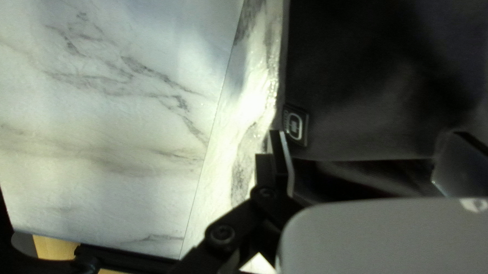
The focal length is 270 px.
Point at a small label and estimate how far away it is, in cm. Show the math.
Pixel: (295, 116)
Edges: (293, 142), (295, 107)
Size in pixels = sqrt((295 - 293)^2 + (142 - 107)^2) = 35 px
Actual size ≈ 2.1 cm
Distance = focal length * actual size / size in pixels = 270 * 2.1 / 35 = 16.2 cm
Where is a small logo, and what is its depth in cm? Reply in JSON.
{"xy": [475, 205], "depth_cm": 7.6}
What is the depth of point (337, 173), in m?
0.17
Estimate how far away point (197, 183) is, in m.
0.22
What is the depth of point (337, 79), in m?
0.15
